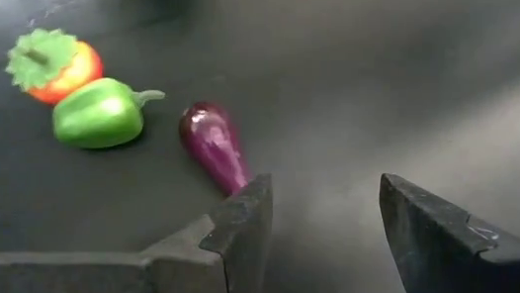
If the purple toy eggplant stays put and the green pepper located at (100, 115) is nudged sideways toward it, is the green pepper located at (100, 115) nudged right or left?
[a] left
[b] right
b

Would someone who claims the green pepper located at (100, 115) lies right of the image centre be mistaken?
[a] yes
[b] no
a

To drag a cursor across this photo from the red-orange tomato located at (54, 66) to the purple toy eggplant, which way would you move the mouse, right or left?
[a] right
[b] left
a

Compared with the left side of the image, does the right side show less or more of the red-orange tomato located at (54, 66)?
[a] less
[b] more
a

